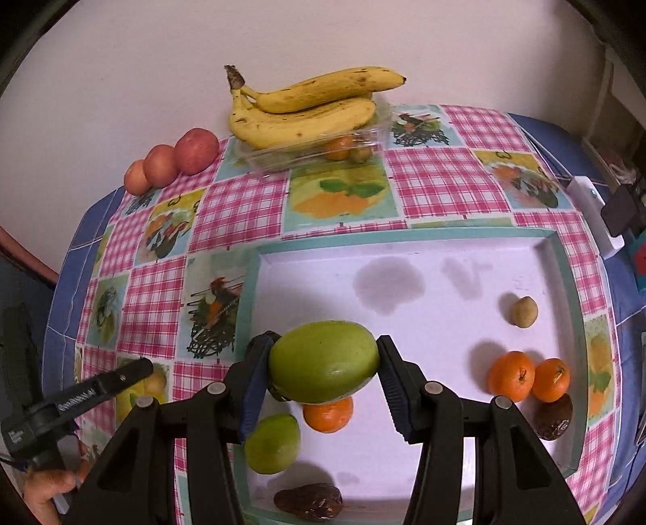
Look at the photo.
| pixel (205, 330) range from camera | 22.4cm |
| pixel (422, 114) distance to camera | 29.4cm |
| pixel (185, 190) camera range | 33.2cm |
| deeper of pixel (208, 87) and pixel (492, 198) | Pixel (208, 87) |
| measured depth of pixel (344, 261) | 21.4cm |
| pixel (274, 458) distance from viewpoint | 13.2cm |
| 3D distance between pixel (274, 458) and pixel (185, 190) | 37.6cm |
